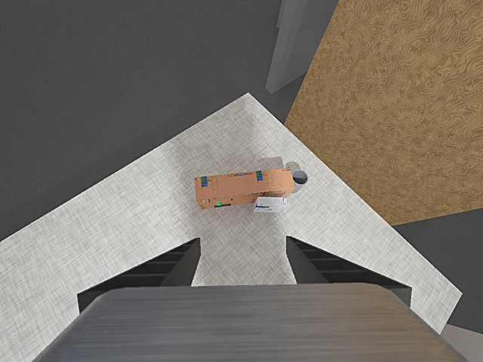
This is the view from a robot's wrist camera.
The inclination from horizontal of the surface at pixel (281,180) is 0°.
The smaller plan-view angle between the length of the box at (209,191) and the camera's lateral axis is 9°.
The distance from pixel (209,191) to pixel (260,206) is 10 centimeters.
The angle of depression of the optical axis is 68°.
